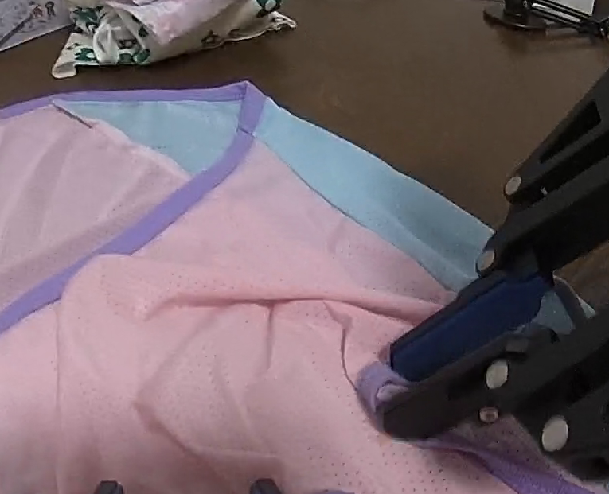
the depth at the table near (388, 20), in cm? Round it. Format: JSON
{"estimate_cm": 49}

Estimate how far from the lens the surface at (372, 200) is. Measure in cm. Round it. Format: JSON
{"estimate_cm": 27}

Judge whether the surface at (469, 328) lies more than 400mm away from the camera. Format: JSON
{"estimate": false}

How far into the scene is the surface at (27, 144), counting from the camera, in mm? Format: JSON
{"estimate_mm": 327}

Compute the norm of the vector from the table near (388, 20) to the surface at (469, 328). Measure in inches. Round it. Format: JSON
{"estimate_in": 15}

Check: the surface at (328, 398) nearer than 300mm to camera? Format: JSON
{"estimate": true}

